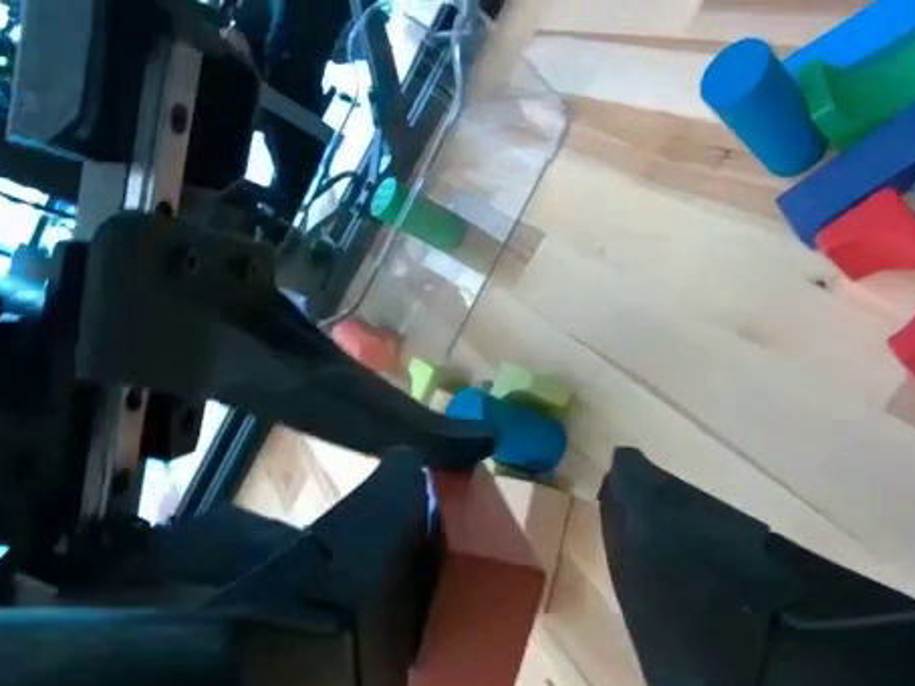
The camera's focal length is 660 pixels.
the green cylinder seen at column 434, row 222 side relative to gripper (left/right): left
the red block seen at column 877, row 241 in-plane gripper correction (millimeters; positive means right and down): 140, -20
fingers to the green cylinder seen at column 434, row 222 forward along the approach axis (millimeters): 358
